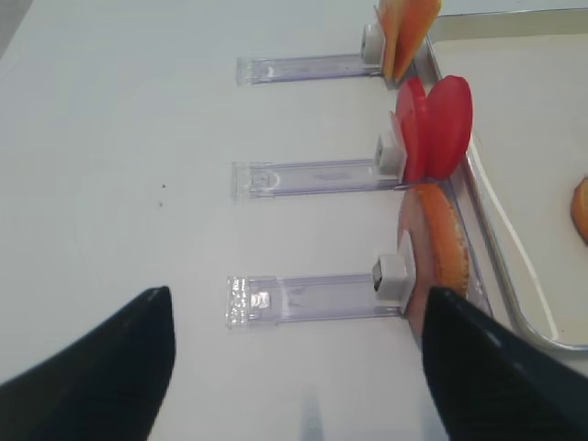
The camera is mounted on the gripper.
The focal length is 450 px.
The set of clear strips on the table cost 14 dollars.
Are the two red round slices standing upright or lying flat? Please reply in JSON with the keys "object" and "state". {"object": "red round slices", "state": "upright"}
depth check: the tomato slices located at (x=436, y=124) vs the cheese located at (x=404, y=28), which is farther cheese
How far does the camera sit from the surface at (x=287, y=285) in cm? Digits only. 34.3
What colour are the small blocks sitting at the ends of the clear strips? White
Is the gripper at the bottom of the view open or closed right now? It is open
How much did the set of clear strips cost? The set of clear strips cost 14 dollars.
